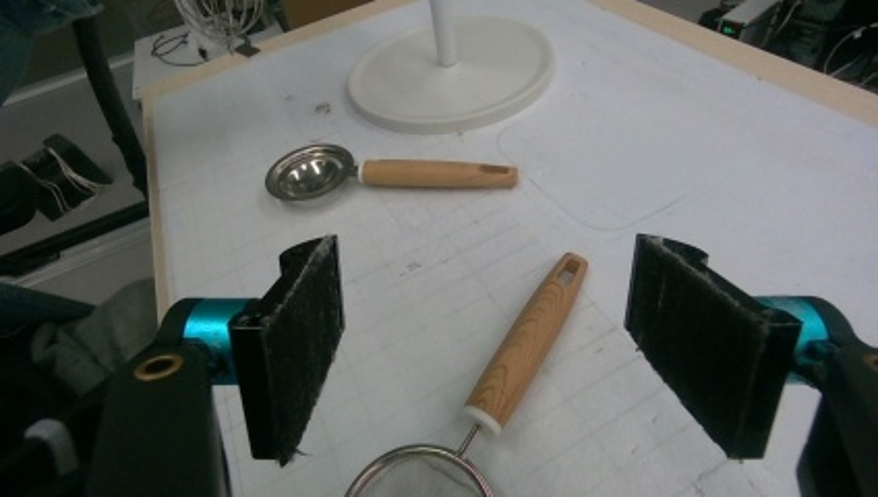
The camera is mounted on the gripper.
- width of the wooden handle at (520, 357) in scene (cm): 2.1
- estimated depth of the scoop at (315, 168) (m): 0.377
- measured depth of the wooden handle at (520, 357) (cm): 22.6
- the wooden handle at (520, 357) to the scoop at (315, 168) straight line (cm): 24.2
